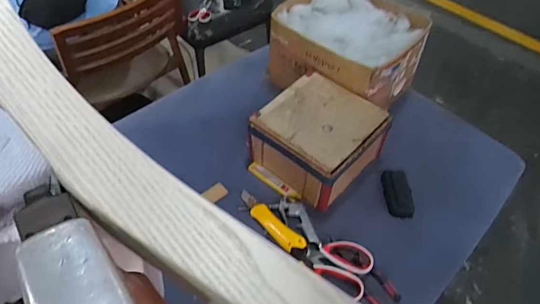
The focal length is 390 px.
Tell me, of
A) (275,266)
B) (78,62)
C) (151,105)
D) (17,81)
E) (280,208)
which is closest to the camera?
(275,266)

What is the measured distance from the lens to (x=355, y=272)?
0.703 metres

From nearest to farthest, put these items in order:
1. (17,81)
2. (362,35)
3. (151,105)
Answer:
(17,81) < (362,35) < (151,105)

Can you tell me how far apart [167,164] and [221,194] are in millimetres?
150

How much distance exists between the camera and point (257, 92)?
1025mm

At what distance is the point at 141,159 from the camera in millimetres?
244

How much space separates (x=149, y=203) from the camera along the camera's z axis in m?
0.227

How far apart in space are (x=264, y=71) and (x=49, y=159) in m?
0.856

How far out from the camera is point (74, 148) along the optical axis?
24.3 cm

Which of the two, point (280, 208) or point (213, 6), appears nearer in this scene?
point (280, 208)

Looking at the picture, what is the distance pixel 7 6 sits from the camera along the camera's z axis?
0.322 m

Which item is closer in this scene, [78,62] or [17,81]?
[17,81]

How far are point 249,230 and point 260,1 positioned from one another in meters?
1.899

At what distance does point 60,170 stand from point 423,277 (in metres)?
0.830

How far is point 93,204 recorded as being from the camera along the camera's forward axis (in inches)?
8.73

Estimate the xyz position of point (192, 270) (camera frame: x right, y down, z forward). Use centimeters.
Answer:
(-4.2, 6.3, 20.7)

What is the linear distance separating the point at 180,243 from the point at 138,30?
1299 millimetres

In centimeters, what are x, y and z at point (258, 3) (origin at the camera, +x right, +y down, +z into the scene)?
(-5.6, -74.9, 194.2)

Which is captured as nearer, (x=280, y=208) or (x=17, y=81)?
(x=17, y=81)

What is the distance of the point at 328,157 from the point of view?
0.743 metres

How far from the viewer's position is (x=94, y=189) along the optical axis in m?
0.227

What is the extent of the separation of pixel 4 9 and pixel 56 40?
0.932 metres

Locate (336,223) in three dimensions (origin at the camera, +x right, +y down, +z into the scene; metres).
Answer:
(0.140, 0.151, 0.823)
